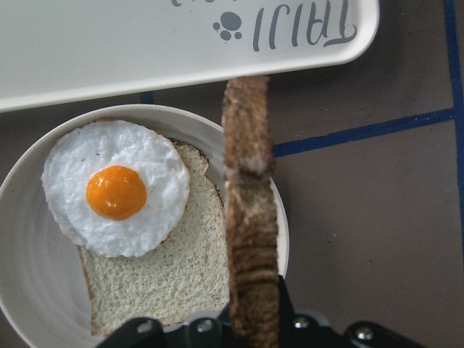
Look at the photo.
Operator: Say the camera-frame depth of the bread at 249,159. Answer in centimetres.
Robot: 9.7
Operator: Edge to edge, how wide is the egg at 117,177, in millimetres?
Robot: 92
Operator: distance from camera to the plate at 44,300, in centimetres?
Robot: 23.2
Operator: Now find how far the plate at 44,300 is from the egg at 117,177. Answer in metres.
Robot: 0.107
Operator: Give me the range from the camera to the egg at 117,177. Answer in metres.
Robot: 0.208
